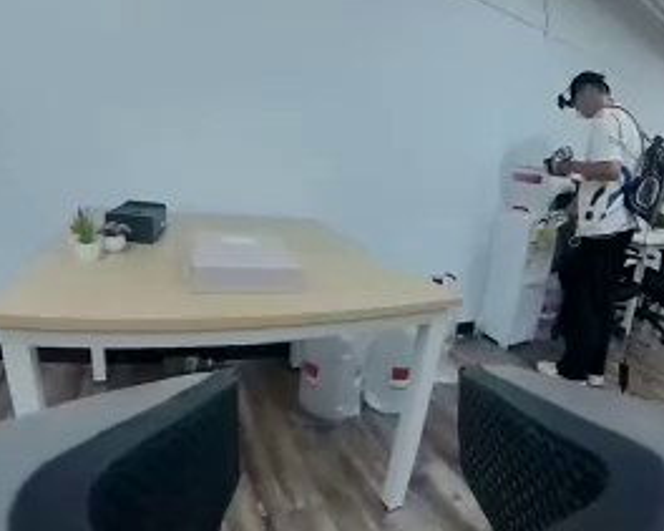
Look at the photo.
(1) Say the depth of the box at pixel (245, 262). Tell me briefly.
Solution: Roughly 0.80 m.
(2) Check which of the spot at pixel (139, 41) and the spot at pixel (514, 152) is farther from the camera. Answer in a sentence.
Solution: It would be the spot at pixel (514, 152).
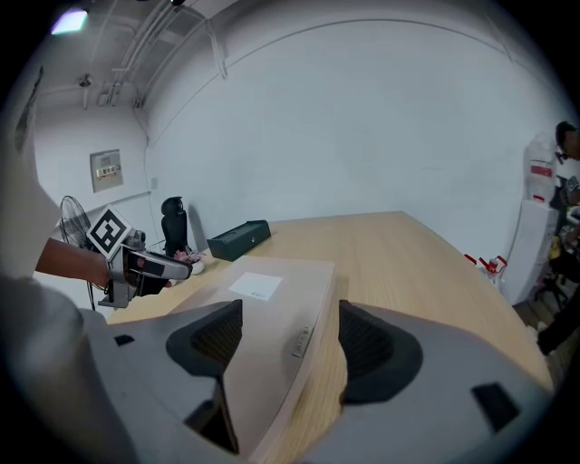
(3) Say the depth of the spot at pixel (265, 325). Tell me briefly.
Solution: Roughly 0.15 m.
(4) Check which of the box at pixel (271, 304) and the spot at pixel (319, 327) is farther from the camera. Answer in a sentence.
Solution: It would be the box at pixel (271, 304).
